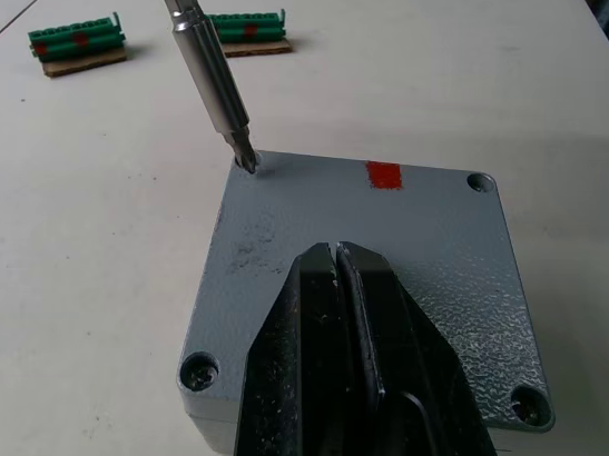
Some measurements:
Q1. is the spot at (79, 360) behind the spot at (462, 248) depth-wise
True or false?
A1. true

Q2. Depth to the spot at (425, 250), please. Measure in cm. Digits only.
A2. 11

Q3. Which object has the greater depth, the spot at (156, 374) or the spot at (75, 75)?
A3. spot at (75, 75)

Q4. Say the depth of the spot at (508, 118). Measure in cm. Digits only.
A4. 24

Q5. what depth is the spot at (428, 301) at
Measure in cm. Digits only.
A5. 10

